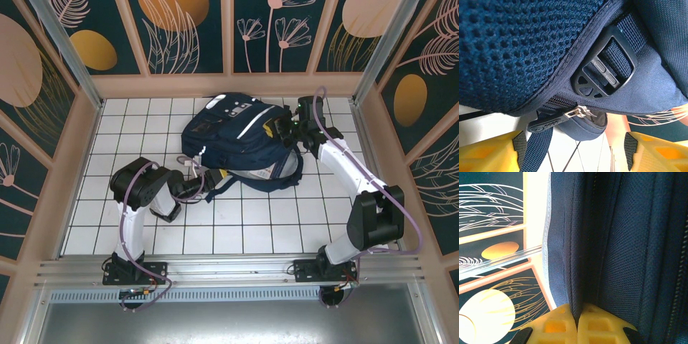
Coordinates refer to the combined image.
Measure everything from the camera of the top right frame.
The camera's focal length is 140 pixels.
Q1. if the hand moves 3 centimeters straight ahead, does it still fall short of the dark strap at pixel [536, 150]
(yes/no)
A1. No

Q2. Work out how far left or right the dark strap at pixel [536, 150] is from the claw. Answer in a sentence.
A2. I need to move sideways to line up with the dark strap at pixel [536, 150], and the move is 3 centimeters left.

Q3. Gripper needs to go left or right to reach the black plastic buckle at pixel [605, 68]? Answer in a sentence.
A3. Aligning the TCP with the black plastic buckle at pixel [605, 68] requires a shift to the right.

